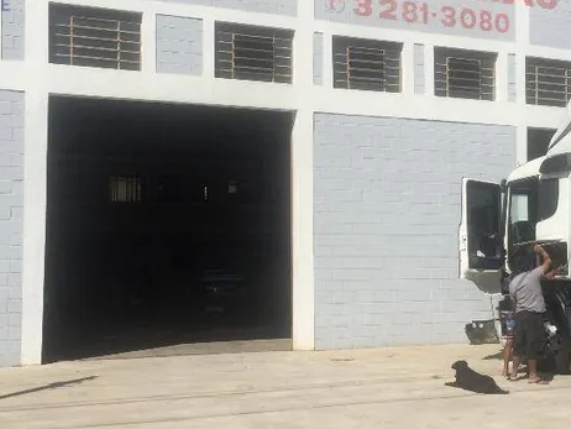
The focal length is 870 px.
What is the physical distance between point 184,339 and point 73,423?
8.69 metres

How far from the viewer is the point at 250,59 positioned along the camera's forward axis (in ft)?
51.8

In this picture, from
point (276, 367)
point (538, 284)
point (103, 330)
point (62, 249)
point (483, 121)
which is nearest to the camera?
point (538, 284)

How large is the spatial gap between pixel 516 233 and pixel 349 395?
3628 millimetres

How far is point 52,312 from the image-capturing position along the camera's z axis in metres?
17.5

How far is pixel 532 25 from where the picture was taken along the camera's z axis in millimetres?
17418

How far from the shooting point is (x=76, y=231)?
2768 cm

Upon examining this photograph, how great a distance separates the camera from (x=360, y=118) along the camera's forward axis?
53.2 feet

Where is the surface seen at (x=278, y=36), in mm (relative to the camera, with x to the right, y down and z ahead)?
(-118, -3279, 15990)

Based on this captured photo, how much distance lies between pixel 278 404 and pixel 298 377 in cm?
216

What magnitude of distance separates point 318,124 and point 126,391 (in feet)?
20.9

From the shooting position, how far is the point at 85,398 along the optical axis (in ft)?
36.7

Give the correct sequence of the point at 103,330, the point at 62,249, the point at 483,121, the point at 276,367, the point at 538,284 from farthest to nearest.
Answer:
the point at 62,249 > the point at 103,330 > the point at 483,121 > the point at 276,367 > the point at 538,284

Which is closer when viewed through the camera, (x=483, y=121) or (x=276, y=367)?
(x=276, y=367)

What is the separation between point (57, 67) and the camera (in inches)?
569

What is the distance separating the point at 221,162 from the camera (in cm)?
2688

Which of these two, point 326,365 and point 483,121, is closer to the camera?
point 326,365

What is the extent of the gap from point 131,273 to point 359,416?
19.3 meters

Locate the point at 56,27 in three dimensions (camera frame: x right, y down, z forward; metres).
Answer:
(-3.78, -3.09, 14.62)

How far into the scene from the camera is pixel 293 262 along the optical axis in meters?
16.0

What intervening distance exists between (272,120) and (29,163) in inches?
201

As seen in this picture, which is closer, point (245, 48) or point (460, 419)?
point (460, 419)

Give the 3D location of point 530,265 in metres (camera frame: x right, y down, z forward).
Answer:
(3.53, 0.73, 12.25)
